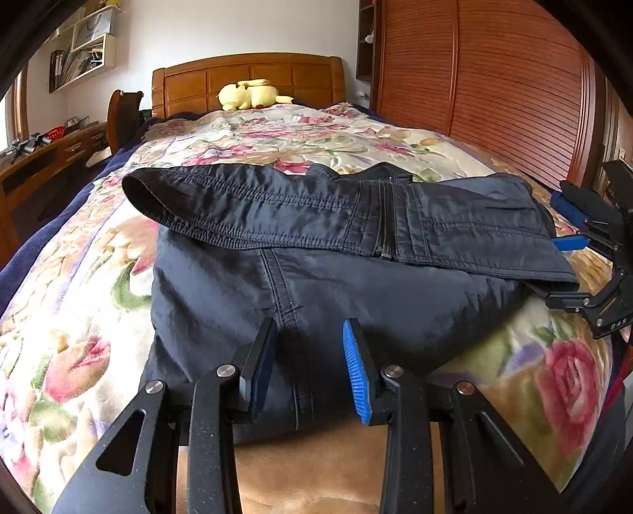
Of the yellow plush toy seen at (249, 95) and the dark navy garment seen at (356, 285), the one in front from the camera's view is the dark navy garment.
Point (207, 215) is farther from the camera than point (193, 258) by 0.024m.
The estimated depth of the zipper seen at (388, 222) from the camera is 0.174m.
Given point (127, 215) and the wooden headboard seen at (245, 75), the farther one from the lens is the wooden headboard seen at (245, 75).
Point (255, 239) sits 0.170m from the camera.
Measured point to point, the yellow plush toy seen at (249, 95) and the wooden headboard seen at (245, 75) are 0.321m apart.
Of point (332, 426) and point (237, 157), the one in front from the camera's view is point (332, 426).
